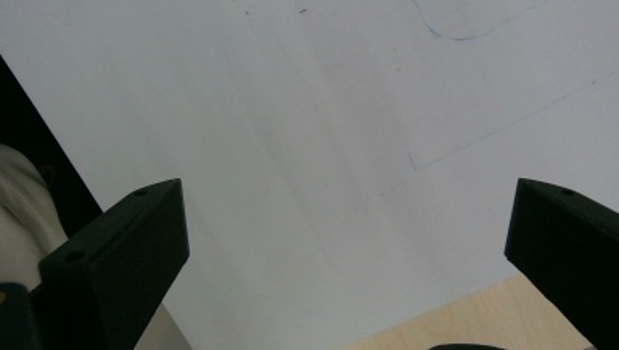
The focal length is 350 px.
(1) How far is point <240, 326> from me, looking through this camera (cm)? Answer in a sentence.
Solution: I'd say 35 cm.
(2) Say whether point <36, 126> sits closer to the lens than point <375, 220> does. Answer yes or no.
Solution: No.
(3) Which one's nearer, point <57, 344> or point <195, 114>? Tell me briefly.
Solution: Looks like point <57, 344>.
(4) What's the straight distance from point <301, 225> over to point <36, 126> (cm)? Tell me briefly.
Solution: About 45 cm.
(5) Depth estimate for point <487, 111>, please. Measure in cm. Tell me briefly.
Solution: Depth: 30 cm.
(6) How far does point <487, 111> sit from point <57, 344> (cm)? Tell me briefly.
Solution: 32 cm
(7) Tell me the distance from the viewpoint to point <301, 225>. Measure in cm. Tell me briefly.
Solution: Approximately 32 cm.
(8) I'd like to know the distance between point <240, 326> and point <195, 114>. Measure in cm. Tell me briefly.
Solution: Roughly 21 cm in a straight line.
